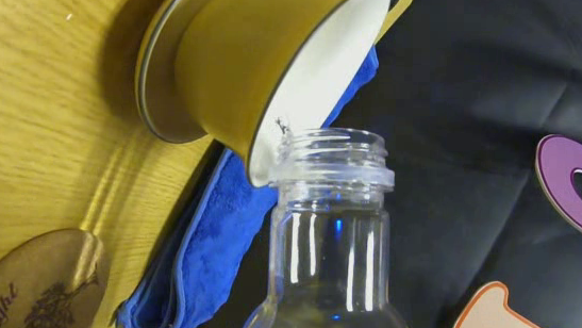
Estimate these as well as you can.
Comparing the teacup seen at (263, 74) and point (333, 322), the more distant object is the teacup seen at (263, 74).
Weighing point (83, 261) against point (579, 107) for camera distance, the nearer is point (83, 261).
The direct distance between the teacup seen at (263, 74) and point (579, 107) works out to 59.9 cm.
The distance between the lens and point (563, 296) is 39.3 cm.
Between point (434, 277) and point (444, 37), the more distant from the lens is point (444, 37).
